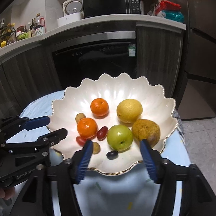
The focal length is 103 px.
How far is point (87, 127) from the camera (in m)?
0.200
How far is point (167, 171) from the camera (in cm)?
6.1
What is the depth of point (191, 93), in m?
0.619
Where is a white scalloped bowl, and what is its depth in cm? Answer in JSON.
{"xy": [71, 99], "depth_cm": 27.0}
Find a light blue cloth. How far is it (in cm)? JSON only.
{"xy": [123, 191], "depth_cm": 14.0}
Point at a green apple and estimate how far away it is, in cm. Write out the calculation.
Location: (119, 137)
Opposite edges: (107, 132), (132, 142)
Size in pixels = √((132 − 107)² + (142 − 132)²) = 27 px
Physical size ≈ 4.7 cm
Depth = focal length × physical size ÷ size in pixels = 103 × 4.7 ÷ 27 = 17.9 cm
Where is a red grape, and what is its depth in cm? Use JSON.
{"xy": [81, 140], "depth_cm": 19.9}
